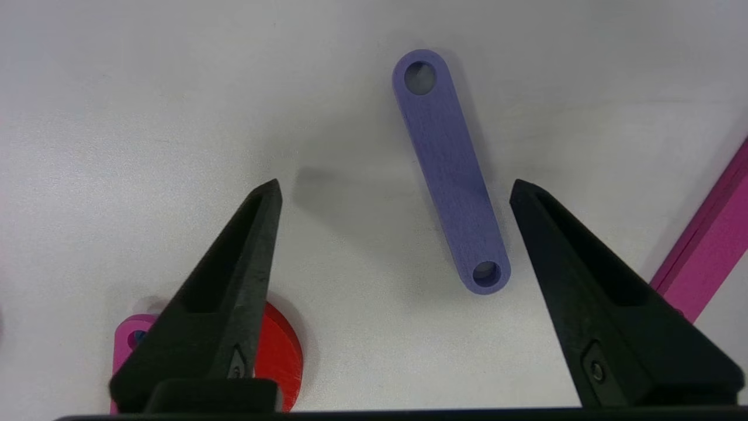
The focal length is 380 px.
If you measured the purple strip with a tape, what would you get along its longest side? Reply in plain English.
Taking its longest dimension, the purple strip measures about 87 mm.
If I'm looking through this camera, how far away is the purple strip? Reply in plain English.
The purple strip appears at a camera distance of 126 mm.
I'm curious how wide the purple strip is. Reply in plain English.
A grasp on the purple strip requires a jaw opening of about 18 mm.
